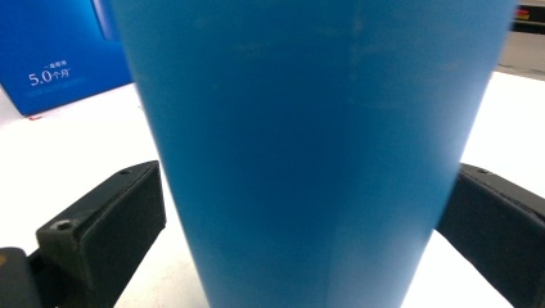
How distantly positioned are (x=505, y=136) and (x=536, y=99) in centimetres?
8.5

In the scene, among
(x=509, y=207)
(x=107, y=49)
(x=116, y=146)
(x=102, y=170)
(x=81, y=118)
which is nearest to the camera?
(x=509, y=207)

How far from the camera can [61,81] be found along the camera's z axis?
0.266m

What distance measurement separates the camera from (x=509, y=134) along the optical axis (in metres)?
0.213

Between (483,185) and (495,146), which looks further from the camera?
(495,146)

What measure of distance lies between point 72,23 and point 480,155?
357mm

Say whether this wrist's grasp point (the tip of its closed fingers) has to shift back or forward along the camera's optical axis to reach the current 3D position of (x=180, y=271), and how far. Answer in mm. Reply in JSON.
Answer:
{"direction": "forward", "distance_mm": 21}

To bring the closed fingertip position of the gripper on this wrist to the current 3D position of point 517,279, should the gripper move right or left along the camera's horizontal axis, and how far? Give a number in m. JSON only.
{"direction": "right", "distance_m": 0.048}

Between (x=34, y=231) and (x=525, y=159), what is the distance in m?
0.309

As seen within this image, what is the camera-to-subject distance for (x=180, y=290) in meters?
0.126

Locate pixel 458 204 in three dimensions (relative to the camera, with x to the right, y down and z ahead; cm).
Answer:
(5.4, 1.5, 8.1)

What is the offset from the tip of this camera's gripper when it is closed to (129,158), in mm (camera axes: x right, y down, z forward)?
(-114, -3, 92)

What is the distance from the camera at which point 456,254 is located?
135mm

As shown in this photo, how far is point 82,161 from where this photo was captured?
20.4 centimetres

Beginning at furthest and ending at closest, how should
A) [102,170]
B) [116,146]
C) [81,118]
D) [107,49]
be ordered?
1. [107,49]
2. [81,118]
3. [116,146]
4. [102,170]

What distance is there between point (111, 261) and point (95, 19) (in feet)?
0.945

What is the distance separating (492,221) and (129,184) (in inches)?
3.74

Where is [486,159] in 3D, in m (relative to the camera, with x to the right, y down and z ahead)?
(0.147, 0.004, 0.190)

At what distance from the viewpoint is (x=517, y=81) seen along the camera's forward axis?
0.287 m

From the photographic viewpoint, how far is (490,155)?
7.60 inches

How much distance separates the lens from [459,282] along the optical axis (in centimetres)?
12.4

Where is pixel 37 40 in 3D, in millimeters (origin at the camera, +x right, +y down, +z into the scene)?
(-205, -99, 243)

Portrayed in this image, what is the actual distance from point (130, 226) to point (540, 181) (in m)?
0.226

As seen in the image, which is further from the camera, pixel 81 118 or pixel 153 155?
pixel 81 118

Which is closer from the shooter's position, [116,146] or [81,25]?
[116,146]

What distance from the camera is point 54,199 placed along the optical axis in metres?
0.174

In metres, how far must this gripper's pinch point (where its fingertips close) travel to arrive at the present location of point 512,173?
0.160
